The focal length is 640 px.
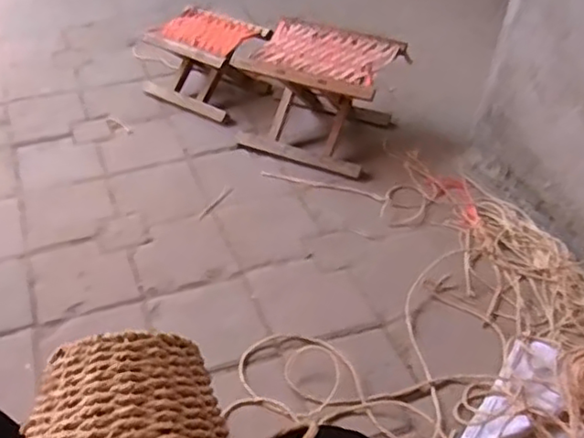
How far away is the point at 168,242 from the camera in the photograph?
1317 mm

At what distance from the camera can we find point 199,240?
52.28 inches

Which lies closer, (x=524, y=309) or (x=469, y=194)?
(x=524, y=309)

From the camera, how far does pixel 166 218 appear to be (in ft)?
4.490

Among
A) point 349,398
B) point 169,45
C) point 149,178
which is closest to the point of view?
point 349,398

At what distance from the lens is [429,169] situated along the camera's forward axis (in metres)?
1.594

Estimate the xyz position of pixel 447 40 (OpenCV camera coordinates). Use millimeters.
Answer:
(535, -624, 2324)

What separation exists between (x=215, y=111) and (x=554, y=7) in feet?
2.691

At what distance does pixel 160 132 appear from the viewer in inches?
64.11

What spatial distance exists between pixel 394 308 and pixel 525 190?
0.448 meters

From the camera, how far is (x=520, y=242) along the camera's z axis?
1.416 m

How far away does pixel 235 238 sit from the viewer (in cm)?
134.9

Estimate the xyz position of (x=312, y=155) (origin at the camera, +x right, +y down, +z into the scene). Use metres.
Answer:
(0.045, -0.155, 1.584)

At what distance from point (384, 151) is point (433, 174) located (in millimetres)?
137

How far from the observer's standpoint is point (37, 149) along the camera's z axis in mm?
1589

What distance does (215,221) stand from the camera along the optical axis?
1372mm

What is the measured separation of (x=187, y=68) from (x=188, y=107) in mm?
105

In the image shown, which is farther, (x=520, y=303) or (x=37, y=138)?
(x=37, y=138)

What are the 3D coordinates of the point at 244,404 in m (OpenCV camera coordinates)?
(-0.080, 0.305, 1.037)

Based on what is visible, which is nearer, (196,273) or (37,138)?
(196,273)

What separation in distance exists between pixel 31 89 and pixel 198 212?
77.3 cm

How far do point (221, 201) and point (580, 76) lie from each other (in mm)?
742

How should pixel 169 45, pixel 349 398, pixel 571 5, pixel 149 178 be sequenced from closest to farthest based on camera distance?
pixel 349 398 < pixel 571 5 < pixel 149 178 < pixel 169 45
